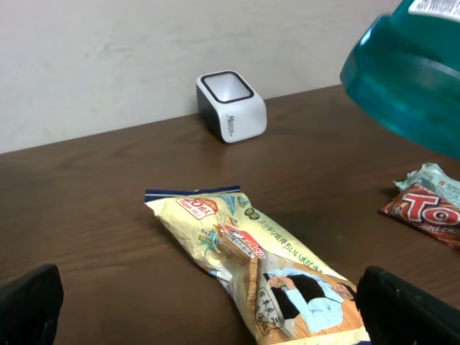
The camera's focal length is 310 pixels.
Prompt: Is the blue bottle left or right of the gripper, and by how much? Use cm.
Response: right: 8.9 cm

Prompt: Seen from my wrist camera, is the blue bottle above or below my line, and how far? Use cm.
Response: up: 5.4 cm

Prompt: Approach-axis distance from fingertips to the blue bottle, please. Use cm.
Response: 5.8 cm

